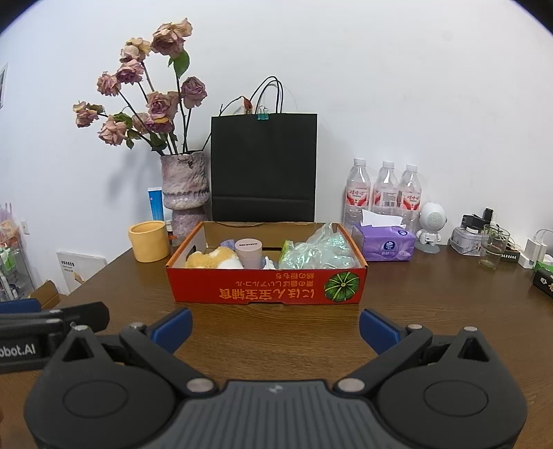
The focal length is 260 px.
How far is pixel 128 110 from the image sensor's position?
66.3 cm

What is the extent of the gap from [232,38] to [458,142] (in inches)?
28.15

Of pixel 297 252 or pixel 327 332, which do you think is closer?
pixel 327 332

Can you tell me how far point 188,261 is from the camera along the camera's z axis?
0.473m

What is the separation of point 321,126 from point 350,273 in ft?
1.402

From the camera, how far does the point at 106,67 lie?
601mm

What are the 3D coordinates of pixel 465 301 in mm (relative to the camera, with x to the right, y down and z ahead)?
(381, 104, 410)

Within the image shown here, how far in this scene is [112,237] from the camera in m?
0.882

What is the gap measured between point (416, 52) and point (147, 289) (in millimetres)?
903

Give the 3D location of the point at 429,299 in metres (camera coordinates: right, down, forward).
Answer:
(0.294, 0.096, 0.428)

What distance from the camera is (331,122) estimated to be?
2.011 feet

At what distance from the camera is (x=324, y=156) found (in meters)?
0.656

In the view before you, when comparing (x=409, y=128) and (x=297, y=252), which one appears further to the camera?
(x=409, y=128)

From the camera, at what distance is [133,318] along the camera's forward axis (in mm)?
379

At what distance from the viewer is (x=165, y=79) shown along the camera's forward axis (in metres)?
0.613

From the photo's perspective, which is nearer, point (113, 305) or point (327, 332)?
point (327, 332)

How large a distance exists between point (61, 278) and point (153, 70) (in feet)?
3.925
